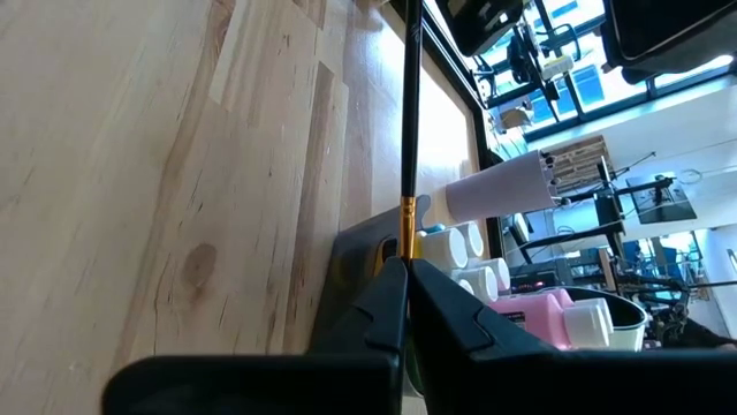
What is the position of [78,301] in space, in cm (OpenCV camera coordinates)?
(-12.6, 4.0, 15.6)

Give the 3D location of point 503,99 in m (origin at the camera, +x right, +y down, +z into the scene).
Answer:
(1.163, -0.975, 3.390)

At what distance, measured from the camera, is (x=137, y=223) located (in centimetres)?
18.3

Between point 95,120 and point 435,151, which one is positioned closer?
point 95,120

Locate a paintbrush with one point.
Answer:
[408, 127]

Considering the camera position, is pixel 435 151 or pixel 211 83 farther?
pixel 435 151

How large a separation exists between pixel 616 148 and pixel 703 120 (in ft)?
2.549

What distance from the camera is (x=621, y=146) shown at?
4212mm

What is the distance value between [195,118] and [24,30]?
0.263 ft

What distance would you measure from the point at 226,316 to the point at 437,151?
393 millimetres

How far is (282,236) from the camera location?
0.259m

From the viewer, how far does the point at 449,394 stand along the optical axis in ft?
0.219

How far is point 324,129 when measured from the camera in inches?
12.94

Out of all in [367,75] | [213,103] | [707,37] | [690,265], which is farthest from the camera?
[690,265]

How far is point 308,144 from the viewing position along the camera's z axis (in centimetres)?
30.6

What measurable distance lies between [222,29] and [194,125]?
0.277 ft

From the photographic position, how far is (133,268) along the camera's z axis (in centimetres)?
17.7

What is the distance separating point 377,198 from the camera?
372 mm
